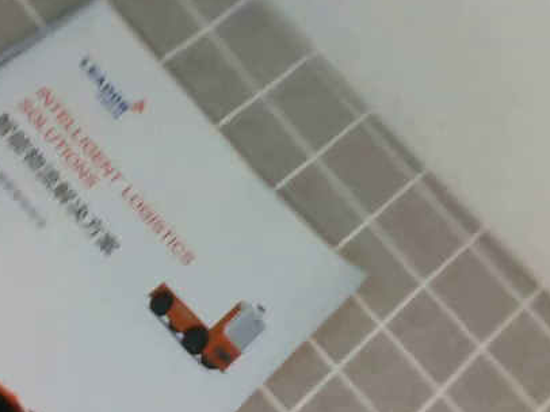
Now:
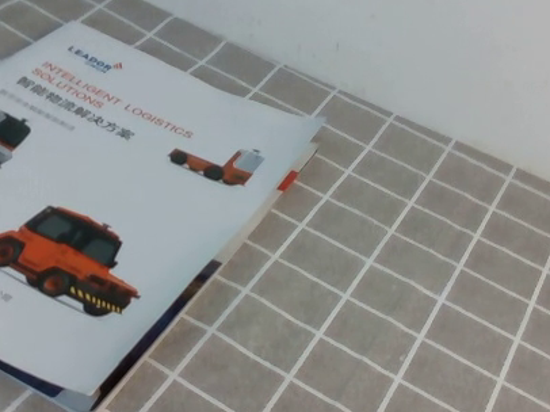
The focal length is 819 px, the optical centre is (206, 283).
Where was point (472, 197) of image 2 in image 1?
[524, 397]
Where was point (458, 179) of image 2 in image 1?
[518, 362]
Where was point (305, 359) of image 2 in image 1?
out of view
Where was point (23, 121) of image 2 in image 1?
out of view
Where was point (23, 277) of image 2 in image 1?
out of view
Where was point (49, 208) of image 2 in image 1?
out of view
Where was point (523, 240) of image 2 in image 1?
out of view
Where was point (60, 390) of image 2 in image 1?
out of view
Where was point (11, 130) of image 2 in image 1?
out of view
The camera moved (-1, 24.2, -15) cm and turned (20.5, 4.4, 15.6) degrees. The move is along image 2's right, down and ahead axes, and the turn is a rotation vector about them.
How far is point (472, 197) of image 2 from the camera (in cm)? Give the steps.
Match in image 1: (524, 397)
Lens distortion: small
With the camera's turn undone = (524, 397) rotated by (-20.5, -4.4, -15.6) degrees = (543, 620)
Disparity in y = 620 - 197 = 423 px
Pixels from centre = 620 - 283 = 337 px
Depth = (focal length × move down - pixels from centre × move ahead) / disparity = (819 × 24.2 - 337 × (-15)) / 423 = (19819.8 - (-5055)) / 423 = 24874.8 / 423 = 58.8 cm
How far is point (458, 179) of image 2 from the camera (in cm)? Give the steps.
Match in image 1: (518, 362)
Lens distortion: small
With the camera's turn undone = (518, 362) rotated by (-20.5, -4.4, -15.6) degrees = (522, 583)
Disparity in y = 583 - 179 = 404 px
Pixels from centre = 583 - 283 = 300 px
Depth = (focal length × move down - pixels from centre × move ahead) / disparity = (819 × 24.2 - 300 × (-15)) / 404 = (19819.8 - (-4500)) / 404 = 24319.8 / 404 = 60.2 cm
